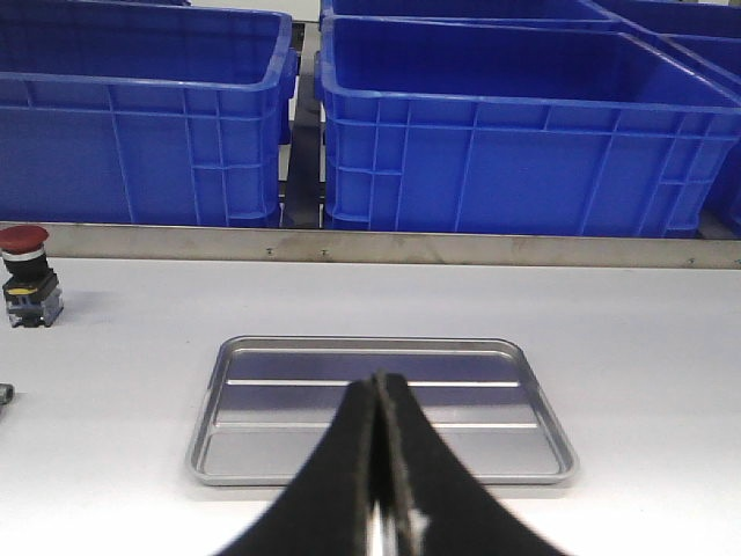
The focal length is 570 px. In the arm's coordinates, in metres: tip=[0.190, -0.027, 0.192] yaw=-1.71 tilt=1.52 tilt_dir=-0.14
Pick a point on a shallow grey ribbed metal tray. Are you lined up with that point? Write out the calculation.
Shallow grey ribbed metal tray: pixel (295, 401)
Where the gripper would land if lowered vertically: below the image
Offset right in the image ≈ -0.045 m
Offset up in the image ≈ 0.232 m
Image right, in the arm's axes = (cos(yaw), sin(yaw)) = (cos(-1.71), sin(-1.71)) = (-0.139, -0.990)
Image up, in the arm's axes = (-sin(yaw), cos(yaw)) = (0.990, -0.139)
Move = offset right × image right + offset up × image up = -0.045 × (-0.139, -0.990) + 0.232 × (0.990, -0.139) = (0.236, 0.012) m
Target = tip + move = (0.190, -0.027) + (0.236, 0.012) = (0.426, -0.015) m
Length of the move = √(0.236² + 0.012²) = 0.236 m
Lined up (within 0.02 m)? 0.236 ≥ 0.02, so no
